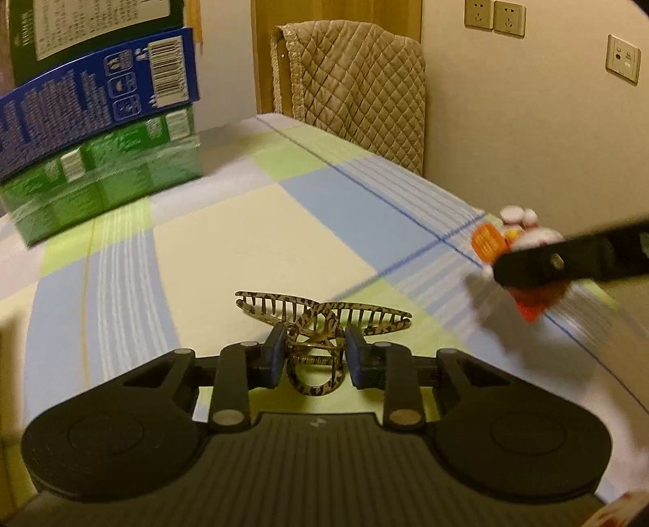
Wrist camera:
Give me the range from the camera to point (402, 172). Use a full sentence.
In this image, the depth of point (402, 172) is roughly 35.4cm.
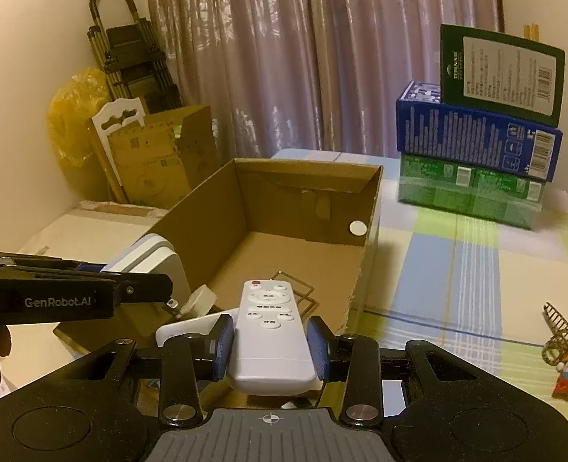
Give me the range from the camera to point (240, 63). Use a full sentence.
In this image, the depth of point (240, 63) is roughly 150.9cm.
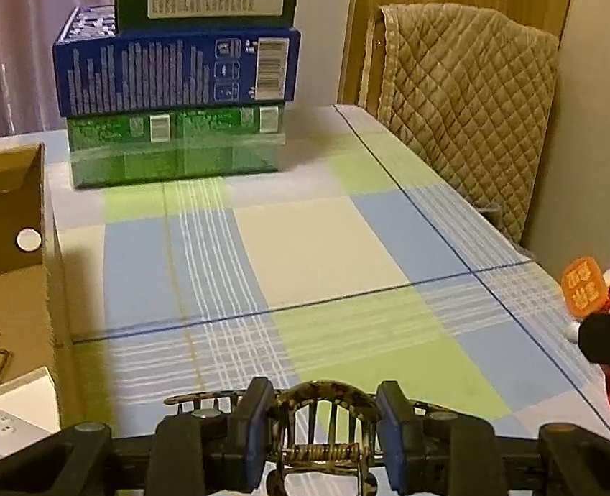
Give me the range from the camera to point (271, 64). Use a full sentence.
In this image, the depth of point (271, 64) is roughly 60.0cm.
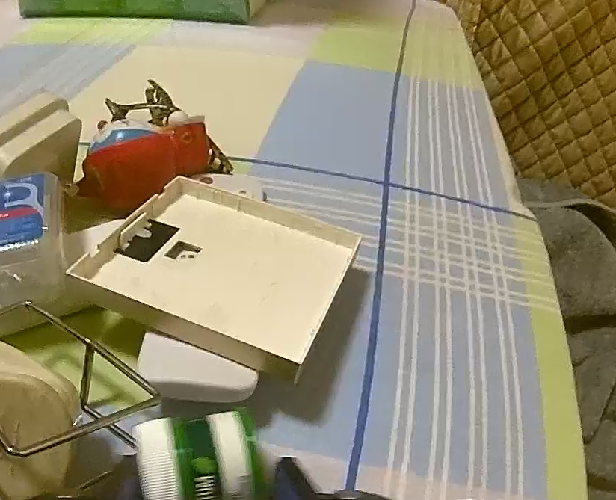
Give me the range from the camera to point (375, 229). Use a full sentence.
In this image, the depth of point (375, 229) is roughly 27.9cm.
